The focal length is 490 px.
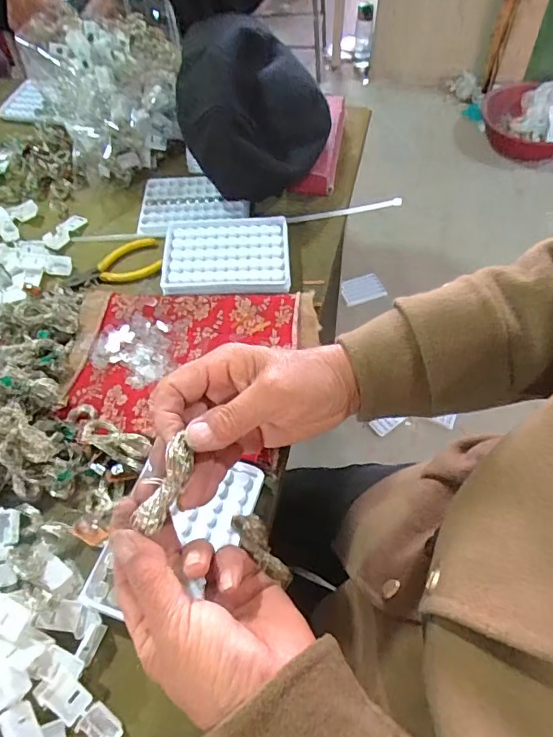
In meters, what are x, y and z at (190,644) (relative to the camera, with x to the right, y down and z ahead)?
(-0.039, 0.127, 0.222)

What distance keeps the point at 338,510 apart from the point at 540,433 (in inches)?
15.25

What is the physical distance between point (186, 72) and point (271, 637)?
1.694 ft

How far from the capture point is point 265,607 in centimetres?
26.1

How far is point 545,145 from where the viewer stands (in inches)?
61.40

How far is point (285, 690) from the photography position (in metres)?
0.21

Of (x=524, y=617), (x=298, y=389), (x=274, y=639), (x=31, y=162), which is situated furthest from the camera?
(x=31, y=162)

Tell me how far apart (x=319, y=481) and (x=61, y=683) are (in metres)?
0.36

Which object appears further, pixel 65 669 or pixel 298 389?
pixel 65 669

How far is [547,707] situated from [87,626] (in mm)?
280

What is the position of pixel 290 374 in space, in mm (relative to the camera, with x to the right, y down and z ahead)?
(8, 3, 283)

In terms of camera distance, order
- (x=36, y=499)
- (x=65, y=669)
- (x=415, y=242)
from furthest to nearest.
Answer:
(x=415, y=242) → (x=36, y=499) → (x=65, y=669)

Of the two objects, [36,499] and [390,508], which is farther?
[390,508]

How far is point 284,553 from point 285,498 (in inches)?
2.60

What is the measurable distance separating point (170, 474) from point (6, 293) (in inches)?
14.02

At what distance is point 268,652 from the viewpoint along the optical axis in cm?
22.8

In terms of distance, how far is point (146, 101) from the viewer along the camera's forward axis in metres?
0.56

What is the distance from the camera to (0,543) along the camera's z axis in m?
0.36

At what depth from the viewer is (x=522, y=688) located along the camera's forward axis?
20.5 centimetres

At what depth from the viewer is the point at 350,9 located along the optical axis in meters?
2.05

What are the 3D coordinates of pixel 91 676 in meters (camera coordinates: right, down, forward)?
(-0.125, 0.208, 0.327)

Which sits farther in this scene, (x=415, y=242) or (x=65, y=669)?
(x=415, y=242)

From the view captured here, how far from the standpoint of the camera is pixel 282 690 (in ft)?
0.69
